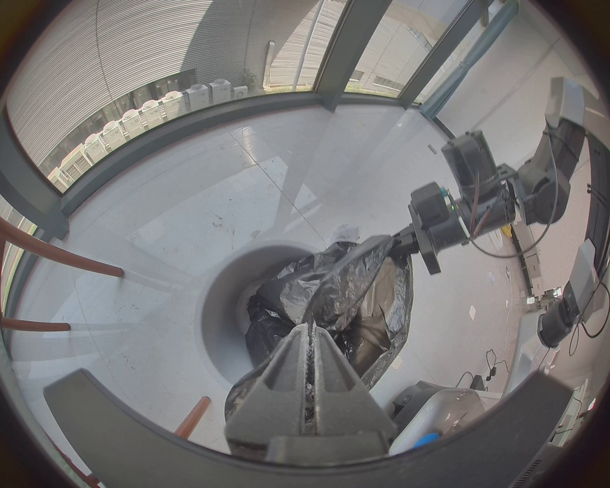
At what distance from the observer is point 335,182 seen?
24.78 inches

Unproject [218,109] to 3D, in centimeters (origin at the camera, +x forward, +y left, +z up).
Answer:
(53.1, 36.7, 57.8)

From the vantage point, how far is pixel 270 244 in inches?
8.77

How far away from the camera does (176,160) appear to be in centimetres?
46.3

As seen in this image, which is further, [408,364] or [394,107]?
[394,107]

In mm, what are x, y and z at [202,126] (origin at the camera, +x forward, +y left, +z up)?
(517, 413, 481)

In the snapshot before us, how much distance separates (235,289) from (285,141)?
63.1cm

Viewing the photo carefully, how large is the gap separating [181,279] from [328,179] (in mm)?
598

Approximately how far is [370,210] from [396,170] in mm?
409

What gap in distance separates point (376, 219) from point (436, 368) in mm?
690

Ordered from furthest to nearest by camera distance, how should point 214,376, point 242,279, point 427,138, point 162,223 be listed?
point 427,138 → point 162,223 → point 242,279 → point 214,376

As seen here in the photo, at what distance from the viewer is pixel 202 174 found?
477mm

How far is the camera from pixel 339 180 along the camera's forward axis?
2.091 ft

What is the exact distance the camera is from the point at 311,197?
56.8 cm

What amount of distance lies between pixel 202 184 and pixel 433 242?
59.9 centimetres

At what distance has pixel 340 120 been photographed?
834 millimetres

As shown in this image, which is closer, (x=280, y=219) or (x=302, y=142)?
(x=280, y=219)

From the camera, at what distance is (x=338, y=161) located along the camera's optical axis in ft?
2.227

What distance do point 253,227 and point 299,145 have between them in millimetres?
438

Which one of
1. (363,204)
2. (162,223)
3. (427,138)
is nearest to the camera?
(162,223)

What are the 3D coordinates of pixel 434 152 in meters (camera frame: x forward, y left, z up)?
(1.223, -1.257, 0.901)

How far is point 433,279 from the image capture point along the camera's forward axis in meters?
0.628

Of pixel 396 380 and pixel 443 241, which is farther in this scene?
pixel 396 380
